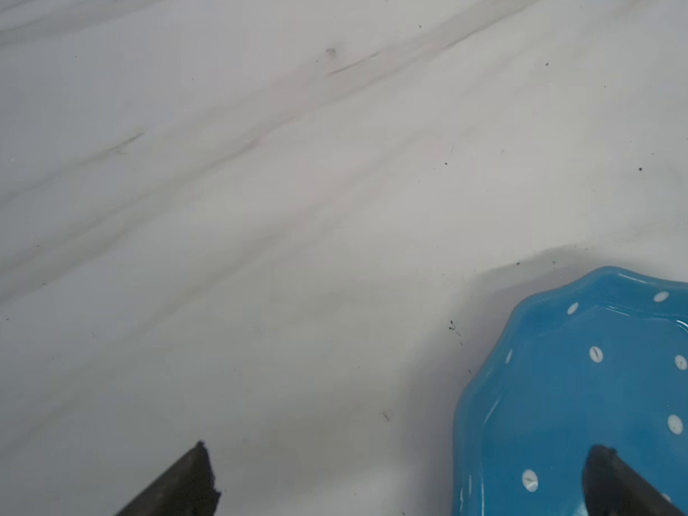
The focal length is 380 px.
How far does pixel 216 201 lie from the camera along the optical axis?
19.9 cm

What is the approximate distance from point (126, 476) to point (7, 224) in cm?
11.8

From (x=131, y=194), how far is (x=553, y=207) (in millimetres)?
221

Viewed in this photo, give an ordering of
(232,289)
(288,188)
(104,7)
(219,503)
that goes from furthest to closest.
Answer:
(104,7) → (288,188) → (232,289) → (219,503)

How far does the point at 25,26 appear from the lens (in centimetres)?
23.4

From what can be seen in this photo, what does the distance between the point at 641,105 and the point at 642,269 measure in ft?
0.40

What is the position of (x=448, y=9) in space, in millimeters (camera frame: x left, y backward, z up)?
(-75, -262, 167)

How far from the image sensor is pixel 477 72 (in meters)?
0.24

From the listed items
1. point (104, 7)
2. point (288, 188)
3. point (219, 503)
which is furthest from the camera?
point (104, 7)

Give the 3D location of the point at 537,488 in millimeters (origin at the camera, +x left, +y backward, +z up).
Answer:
(-79, -145, -87)

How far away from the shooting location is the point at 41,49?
0.23 m

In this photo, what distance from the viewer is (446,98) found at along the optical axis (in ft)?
0.76

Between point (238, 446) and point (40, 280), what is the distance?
0.11 meters

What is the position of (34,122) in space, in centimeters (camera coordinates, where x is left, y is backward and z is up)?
(15.0, -21.2, 6.3)

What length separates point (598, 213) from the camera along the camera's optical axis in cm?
20.6

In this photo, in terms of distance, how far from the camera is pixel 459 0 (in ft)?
0.87

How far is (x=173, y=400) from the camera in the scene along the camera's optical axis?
16.5 centimetres

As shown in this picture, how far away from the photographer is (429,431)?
15.9cm

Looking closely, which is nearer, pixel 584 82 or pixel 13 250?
pixel 13 250

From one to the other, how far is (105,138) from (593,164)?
0.28 metres

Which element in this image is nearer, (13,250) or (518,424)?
(518,424)

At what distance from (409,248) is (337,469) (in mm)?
99
